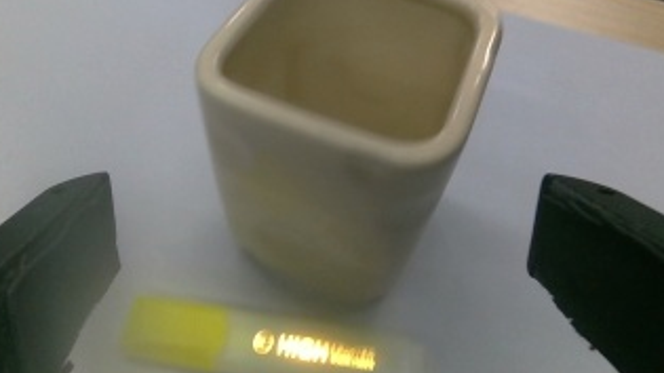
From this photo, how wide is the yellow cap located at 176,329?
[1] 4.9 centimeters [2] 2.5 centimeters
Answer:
[2]
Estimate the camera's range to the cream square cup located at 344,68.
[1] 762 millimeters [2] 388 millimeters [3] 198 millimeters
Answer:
[3]
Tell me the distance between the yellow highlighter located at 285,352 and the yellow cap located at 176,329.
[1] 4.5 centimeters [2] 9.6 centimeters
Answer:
[1]
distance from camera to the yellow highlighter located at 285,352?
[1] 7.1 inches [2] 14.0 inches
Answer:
[1]
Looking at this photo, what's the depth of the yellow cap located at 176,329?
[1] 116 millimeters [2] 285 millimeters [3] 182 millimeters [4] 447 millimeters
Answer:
[3]
